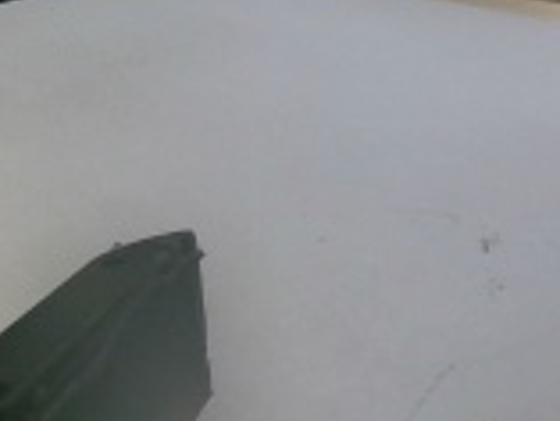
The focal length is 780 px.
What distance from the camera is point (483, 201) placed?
11.40 inches

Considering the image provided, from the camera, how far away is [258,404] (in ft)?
0.709

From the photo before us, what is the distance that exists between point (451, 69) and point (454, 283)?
0.196m

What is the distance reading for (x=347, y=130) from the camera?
36.0cm

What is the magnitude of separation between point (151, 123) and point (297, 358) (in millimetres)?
196

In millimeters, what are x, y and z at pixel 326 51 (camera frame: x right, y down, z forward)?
(28, -92, 456)

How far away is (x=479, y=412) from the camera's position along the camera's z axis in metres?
0.199

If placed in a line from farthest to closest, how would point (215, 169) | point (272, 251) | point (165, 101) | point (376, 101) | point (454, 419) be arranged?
point (165, 101) → point (376, 101) → point (215, 169) → point (272, 251) → point (454, 419)

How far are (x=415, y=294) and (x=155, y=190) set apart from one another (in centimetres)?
13.0

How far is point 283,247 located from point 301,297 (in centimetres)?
3.1

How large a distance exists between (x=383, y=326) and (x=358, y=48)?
0.259m

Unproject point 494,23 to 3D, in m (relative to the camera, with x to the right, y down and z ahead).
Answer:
(0.132, -0.118, 0.470)

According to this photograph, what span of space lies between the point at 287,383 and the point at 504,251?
0.296 feet

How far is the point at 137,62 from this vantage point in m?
0.473

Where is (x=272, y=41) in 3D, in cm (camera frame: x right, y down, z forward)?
(-0.2, -10.2, 48.2)

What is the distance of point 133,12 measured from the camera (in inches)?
22.31

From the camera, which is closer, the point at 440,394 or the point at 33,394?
the point at 33,394

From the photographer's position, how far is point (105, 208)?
1.065 feet

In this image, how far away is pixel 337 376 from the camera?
22.1cm

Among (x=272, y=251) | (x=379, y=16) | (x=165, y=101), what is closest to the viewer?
(x=272, y=251)

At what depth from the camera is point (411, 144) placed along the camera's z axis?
0.340 m

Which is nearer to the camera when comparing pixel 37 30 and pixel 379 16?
pixel 379 16
